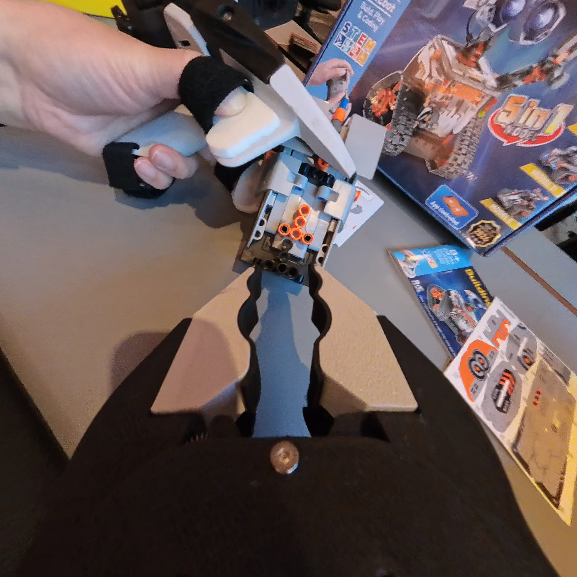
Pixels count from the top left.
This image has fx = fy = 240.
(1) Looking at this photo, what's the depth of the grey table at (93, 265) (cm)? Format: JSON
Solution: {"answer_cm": 15.8}
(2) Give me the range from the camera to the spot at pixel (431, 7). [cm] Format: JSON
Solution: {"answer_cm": 24.7}
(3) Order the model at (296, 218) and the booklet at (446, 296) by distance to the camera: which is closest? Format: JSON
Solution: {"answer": "model"}
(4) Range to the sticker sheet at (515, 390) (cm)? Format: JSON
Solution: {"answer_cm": 22.9}
